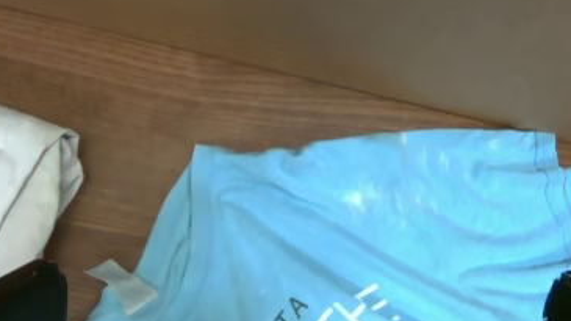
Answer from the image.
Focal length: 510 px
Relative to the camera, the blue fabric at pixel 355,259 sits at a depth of 0.405 m.
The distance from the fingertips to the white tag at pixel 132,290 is 0.322 m.
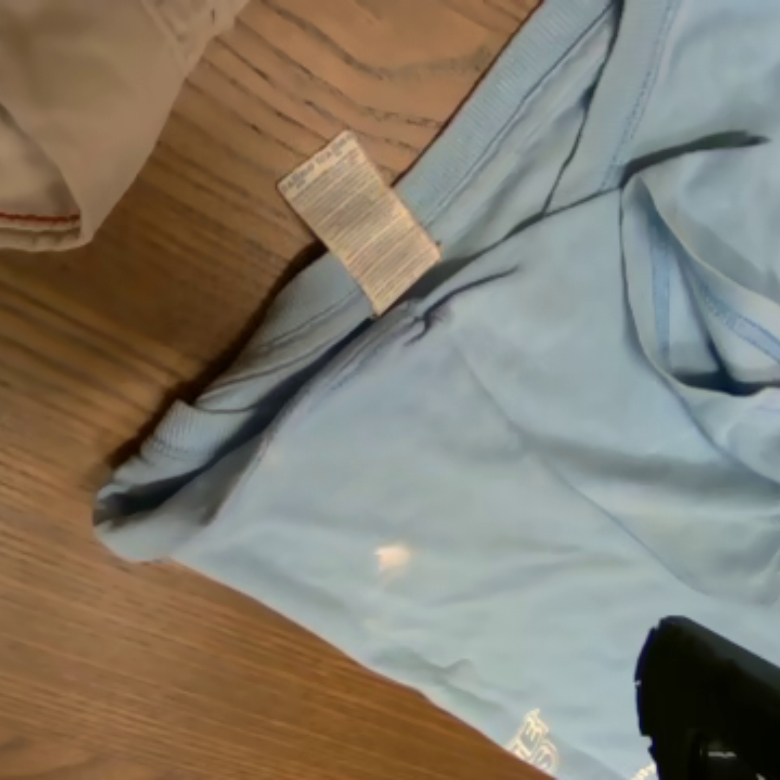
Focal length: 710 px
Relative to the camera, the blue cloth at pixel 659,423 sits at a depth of 0.253 m.
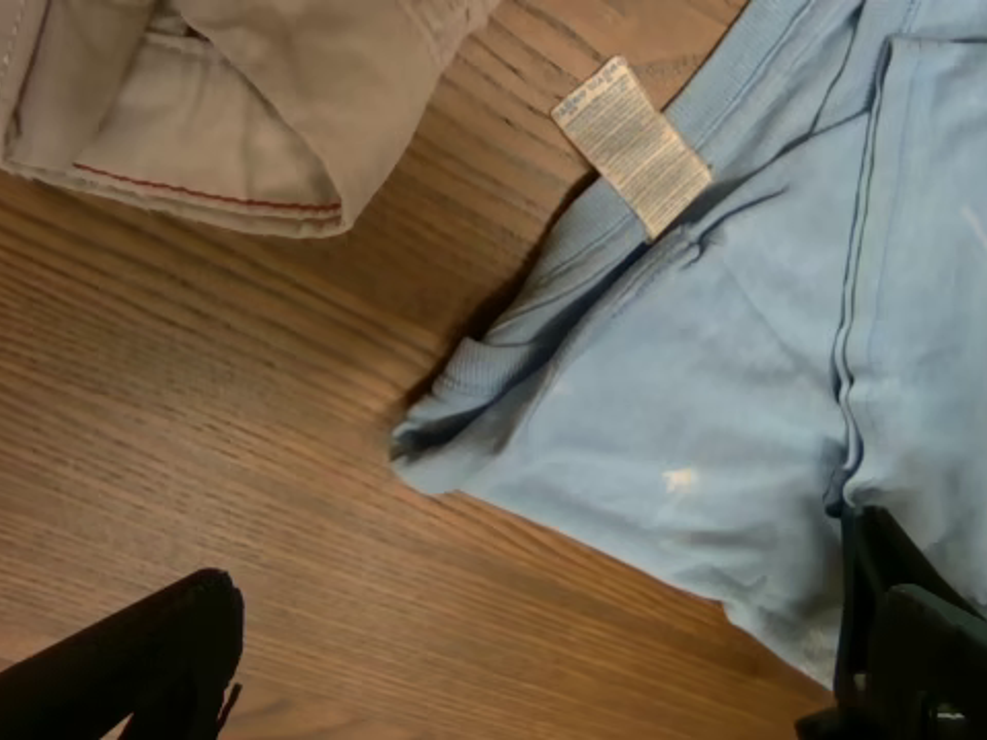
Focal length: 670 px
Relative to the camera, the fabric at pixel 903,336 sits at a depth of 0.244 m.
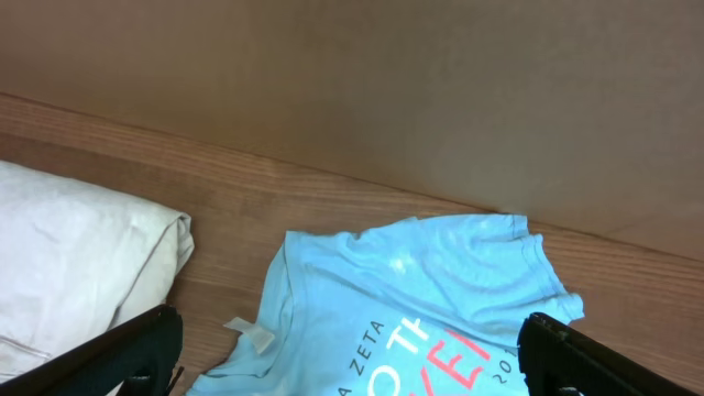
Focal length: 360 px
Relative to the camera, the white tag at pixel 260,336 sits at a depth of 0.371 m.
